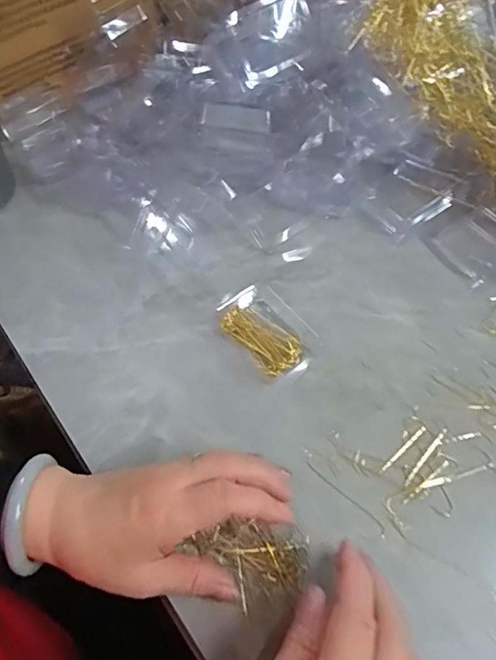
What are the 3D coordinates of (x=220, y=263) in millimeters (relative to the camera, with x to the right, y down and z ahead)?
(-32, -72, 466)

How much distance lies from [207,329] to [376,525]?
18.3 centimetres

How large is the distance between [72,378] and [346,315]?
0.805ft

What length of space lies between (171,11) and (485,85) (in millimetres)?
343

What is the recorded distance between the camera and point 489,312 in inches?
18.03

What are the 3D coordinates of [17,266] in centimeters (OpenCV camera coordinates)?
(-24.0, -6.7, 44.6)

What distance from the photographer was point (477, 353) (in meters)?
0.43

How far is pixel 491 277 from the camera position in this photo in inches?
18.68

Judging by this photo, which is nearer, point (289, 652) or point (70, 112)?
point (289, 652)

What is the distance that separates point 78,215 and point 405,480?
38.0cm

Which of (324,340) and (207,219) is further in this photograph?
(207,219)

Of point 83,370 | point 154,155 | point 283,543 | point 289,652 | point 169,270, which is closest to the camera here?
point 289,652

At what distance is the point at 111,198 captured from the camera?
483mm

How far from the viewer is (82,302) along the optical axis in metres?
0.43

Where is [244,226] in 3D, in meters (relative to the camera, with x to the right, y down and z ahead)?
(-0.008, -0.114, 0.484)

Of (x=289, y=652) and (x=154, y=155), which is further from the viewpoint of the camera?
(x=154, y=155)

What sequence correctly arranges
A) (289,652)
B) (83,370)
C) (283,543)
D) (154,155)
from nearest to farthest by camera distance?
1. (289,652)
2. (283,543)
3. (83,370)
4. (154,155)

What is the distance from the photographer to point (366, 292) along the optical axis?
1.502 ft

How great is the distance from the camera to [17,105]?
1.591 feet

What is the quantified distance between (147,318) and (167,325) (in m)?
0.02

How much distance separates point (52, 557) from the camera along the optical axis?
305 mm

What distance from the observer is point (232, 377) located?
40.8 cm

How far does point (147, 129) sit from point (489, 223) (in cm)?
37.4
